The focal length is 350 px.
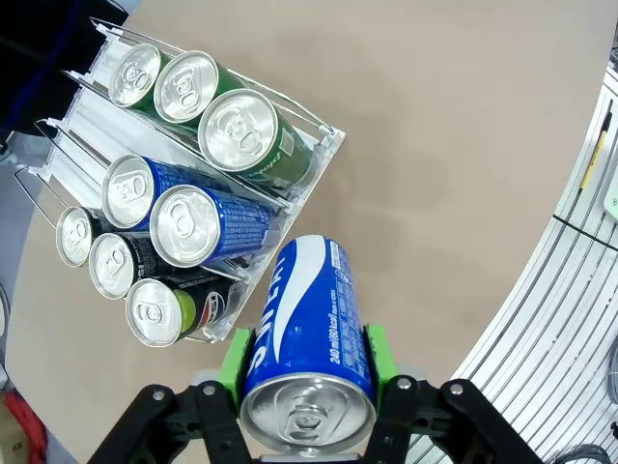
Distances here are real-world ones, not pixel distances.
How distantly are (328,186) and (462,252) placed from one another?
14.5cm

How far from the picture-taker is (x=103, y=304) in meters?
0.395

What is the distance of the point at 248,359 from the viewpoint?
12.9 cm

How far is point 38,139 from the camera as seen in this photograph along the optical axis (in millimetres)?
1023

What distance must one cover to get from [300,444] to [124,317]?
0.364 meters

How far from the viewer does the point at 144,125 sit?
0.370m

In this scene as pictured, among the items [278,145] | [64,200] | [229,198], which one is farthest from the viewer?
[64,200]

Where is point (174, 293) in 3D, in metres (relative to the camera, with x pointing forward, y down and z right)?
(0.230, 0.042, -0.096)

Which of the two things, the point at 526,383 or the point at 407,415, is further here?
the point at 526,383

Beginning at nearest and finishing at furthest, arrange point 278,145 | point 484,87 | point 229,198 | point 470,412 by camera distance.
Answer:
point 470,412, point 278,145, point 229,198, point 484,87

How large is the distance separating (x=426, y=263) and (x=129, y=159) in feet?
0.887

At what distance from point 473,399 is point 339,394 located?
4.4 cm

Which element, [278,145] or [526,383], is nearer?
[278,145]

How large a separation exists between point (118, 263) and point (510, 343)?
48.6 cm

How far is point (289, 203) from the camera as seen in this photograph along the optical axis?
13.11 inches

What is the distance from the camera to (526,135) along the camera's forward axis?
29.5 centimetres

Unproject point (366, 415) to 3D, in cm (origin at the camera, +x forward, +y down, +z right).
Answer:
(10.8, 6.3, 1.9)

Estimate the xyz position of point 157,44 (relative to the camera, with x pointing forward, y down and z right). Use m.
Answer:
(0.373, -0.244, -0.197)

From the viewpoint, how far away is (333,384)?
104 millimetres

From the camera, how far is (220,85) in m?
0.208

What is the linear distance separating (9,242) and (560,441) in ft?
8.600

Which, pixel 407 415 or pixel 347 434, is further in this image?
pixel 347 434

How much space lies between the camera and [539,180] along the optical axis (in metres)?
0.293
